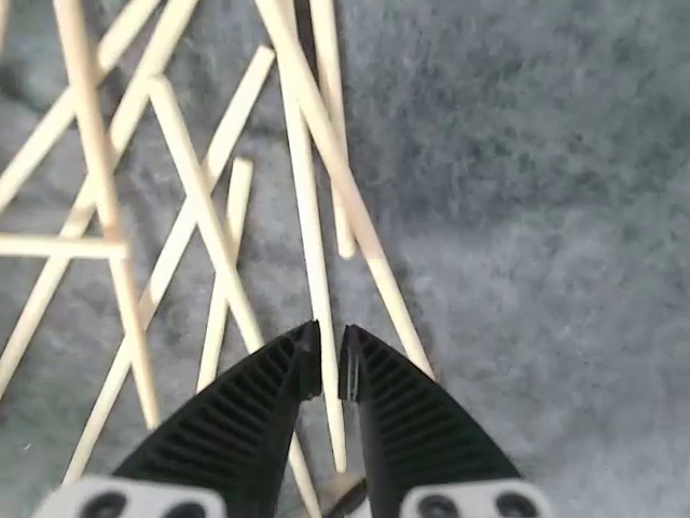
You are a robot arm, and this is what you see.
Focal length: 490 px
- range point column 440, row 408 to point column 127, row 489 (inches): 2
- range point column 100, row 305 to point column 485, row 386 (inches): 5
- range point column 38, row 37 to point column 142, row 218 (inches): 2
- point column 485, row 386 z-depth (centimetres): 18
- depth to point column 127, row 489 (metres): 0.07
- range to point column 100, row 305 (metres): 0.17
